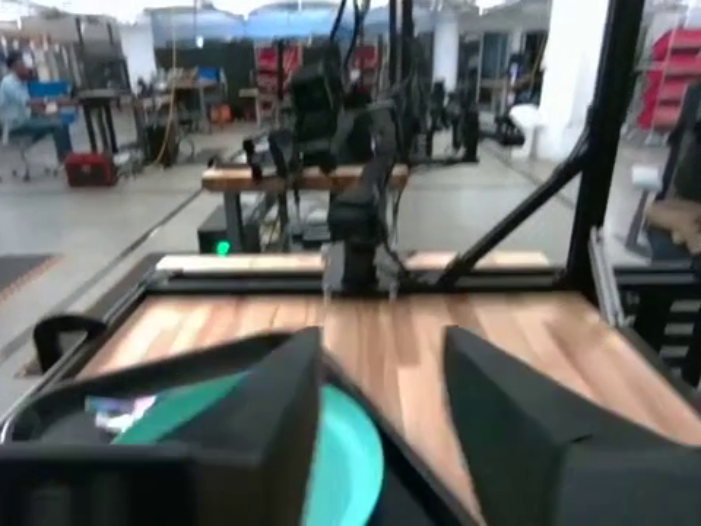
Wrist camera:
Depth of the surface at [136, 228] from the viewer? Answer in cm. 383.4 centimeters
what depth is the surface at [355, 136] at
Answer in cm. 53.6 centimeters
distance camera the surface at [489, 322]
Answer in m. 0.705 meters
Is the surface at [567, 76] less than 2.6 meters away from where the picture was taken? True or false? False
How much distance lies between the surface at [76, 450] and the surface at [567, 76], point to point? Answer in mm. 5528 millimeters
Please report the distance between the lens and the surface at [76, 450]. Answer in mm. 34 millimeters
